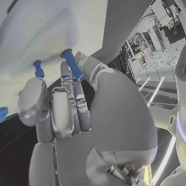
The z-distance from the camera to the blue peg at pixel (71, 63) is 0.12 metres.
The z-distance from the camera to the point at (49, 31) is 0.06 metres.
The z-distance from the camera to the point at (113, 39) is 0.20 metres.
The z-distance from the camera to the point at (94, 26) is 0.11 metres.
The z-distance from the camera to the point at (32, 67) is 0.09 metres.
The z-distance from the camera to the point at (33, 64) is 0.09 metres.
